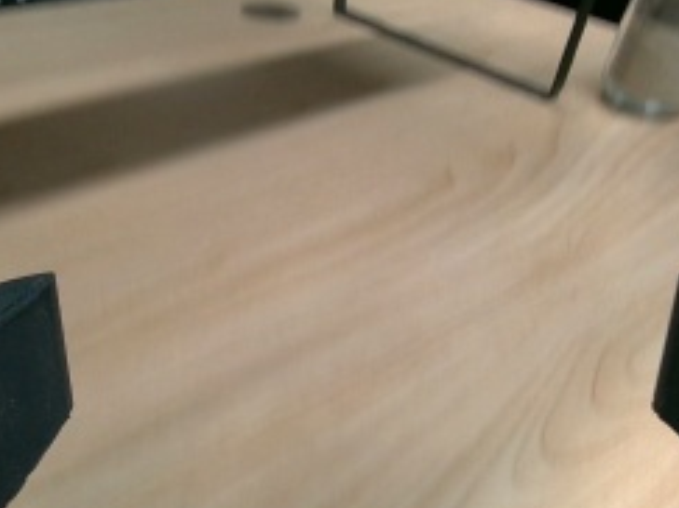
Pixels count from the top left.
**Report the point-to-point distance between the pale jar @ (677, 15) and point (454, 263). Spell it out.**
twenty-three centimetres

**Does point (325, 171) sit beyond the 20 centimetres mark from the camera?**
yes

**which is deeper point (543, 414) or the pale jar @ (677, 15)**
the pale jar @ (677, 15)

